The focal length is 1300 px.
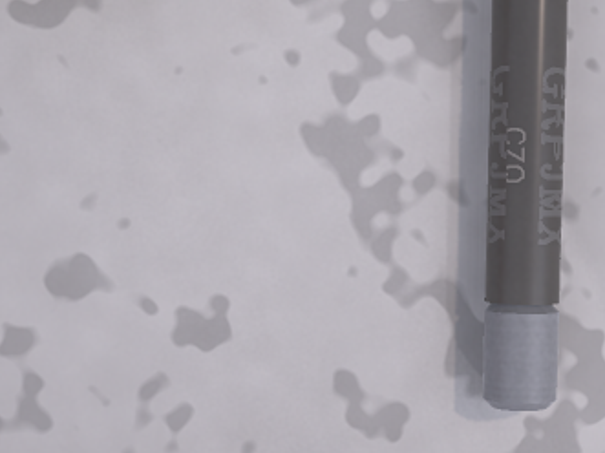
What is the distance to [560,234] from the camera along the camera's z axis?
0.479 feet

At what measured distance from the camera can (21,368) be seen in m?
0.152

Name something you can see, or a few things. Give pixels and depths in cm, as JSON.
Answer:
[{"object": "pen", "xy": [527, 132], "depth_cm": 14.3}]

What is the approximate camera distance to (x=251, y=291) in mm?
152

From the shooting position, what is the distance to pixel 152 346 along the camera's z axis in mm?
152
